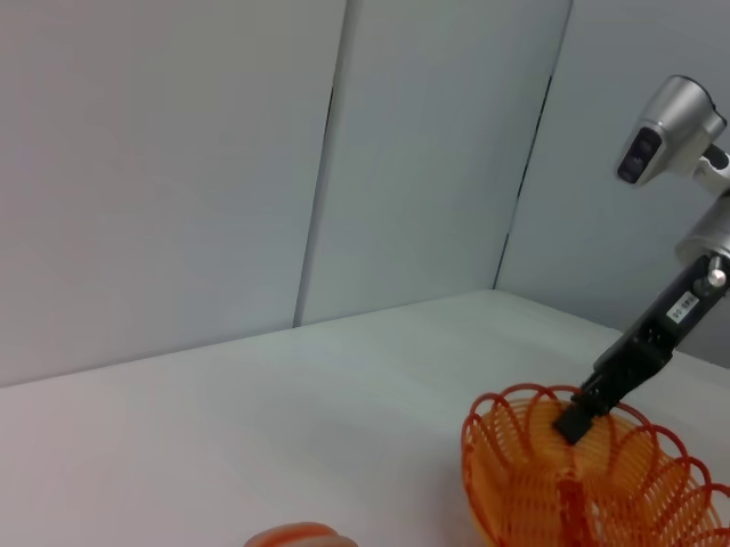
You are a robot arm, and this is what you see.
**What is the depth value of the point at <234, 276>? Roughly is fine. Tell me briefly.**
I'd say 548 millimeters.

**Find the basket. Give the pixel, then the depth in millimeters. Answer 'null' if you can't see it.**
<594, 480>, 406 millimeters

